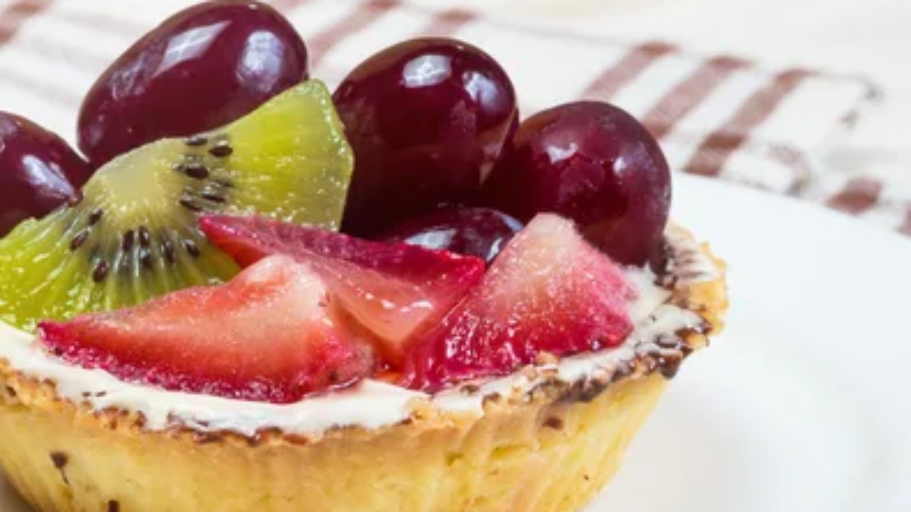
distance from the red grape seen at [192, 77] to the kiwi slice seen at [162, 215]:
21 mm
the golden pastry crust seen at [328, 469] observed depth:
317 mm
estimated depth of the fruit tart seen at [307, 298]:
315 mm
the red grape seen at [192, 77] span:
26 mm
